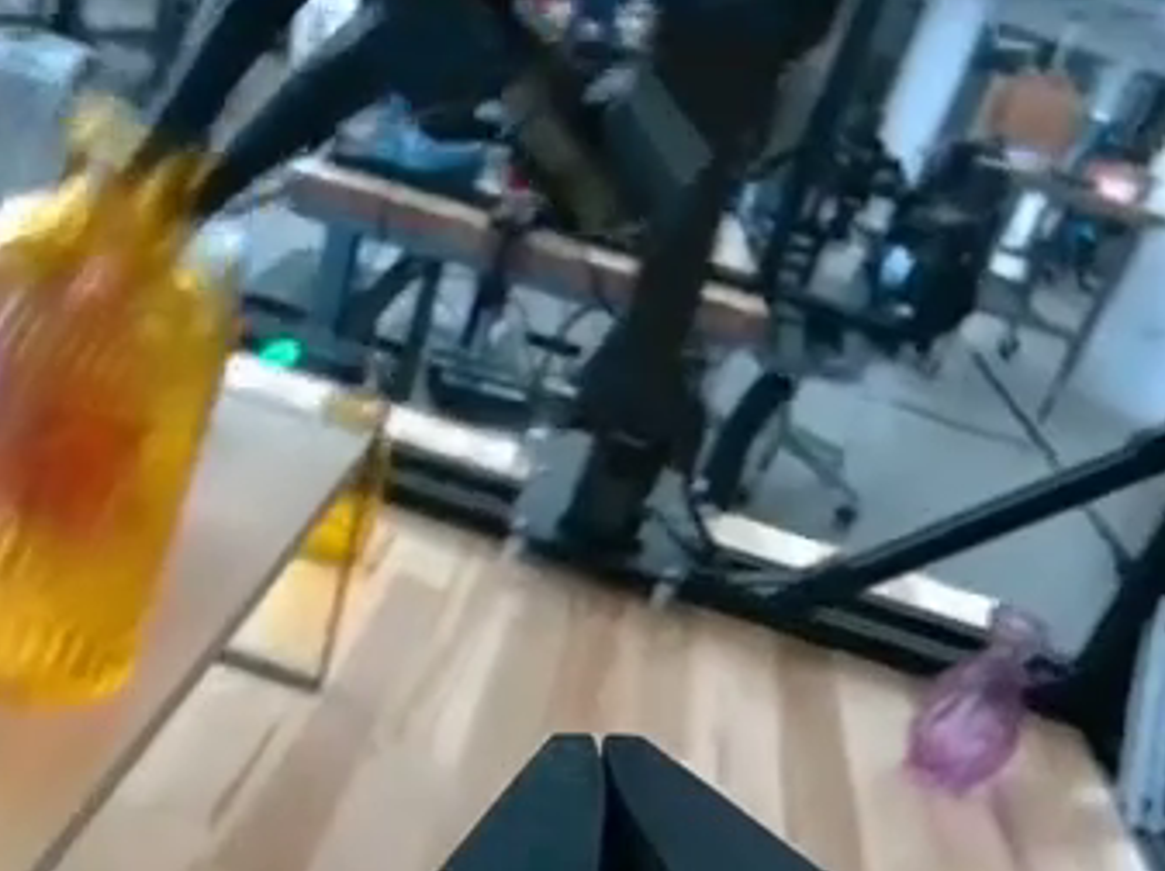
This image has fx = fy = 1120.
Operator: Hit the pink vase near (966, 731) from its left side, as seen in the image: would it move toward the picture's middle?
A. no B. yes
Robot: A
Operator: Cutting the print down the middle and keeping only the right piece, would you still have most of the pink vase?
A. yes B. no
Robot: A
